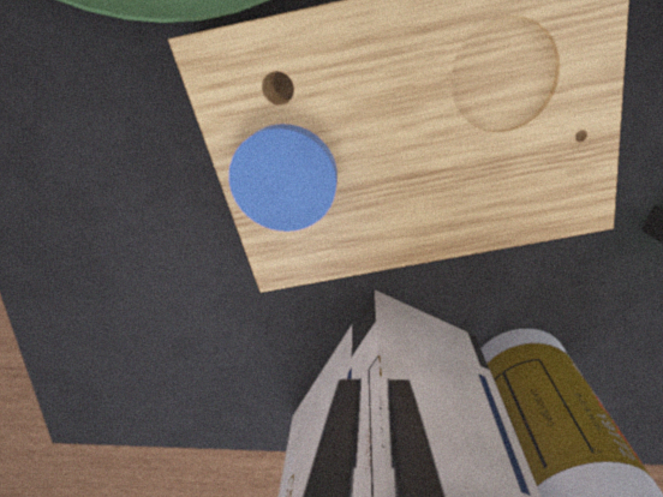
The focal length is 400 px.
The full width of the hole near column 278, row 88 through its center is 1.4 centimeters.
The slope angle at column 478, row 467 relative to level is 90 degrees.
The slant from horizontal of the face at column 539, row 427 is 90 degrees.
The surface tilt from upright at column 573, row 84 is 90 degrees.
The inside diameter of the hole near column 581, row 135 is 0.6 centimeters.
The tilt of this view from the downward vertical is 27 degrees.
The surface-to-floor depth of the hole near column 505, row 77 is 0.4 centimeters.
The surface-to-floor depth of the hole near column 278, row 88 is 2.6 centimeters.
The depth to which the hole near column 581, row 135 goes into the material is 0.4 centimeters.
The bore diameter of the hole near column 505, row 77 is 4.9 centimeters.
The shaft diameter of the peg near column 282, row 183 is 4.9 centimeters.
